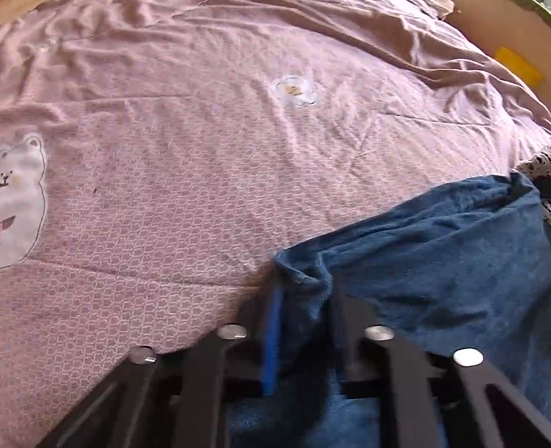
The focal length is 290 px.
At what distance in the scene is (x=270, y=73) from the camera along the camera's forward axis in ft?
0.662

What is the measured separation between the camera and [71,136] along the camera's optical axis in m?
0.146

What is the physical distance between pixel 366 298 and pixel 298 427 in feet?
0.209

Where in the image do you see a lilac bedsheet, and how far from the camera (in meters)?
(208, 141), 0.162 meters

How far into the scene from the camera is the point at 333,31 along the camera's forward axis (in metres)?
0.258

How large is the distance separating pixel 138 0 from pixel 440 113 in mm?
353

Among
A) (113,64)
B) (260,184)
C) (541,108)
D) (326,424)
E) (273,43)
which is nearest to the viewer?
(326,424)

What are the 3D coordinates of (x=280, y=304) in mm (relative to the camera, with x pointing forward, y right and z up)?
(108, 2, -31)

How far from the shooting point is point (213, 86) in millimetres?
184

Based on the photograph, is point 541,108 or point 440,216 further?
point 541,108

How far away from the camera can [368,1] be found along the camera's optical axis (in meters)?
0.344

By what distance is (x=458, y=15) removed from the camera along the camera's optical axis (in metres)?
1.090

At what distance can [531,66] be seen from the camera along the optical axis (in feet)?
2.770

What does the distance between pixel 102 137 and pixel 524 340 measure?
28.2cm

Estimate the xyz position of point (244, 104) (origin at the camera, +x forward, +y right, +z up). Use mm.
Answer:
(181, -21, 78)

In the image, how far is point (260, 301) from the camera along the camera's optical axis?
100 mm

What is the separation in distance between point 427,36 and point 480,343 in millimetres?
347

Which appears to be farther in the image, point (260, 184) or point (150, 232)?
point (260, 184)
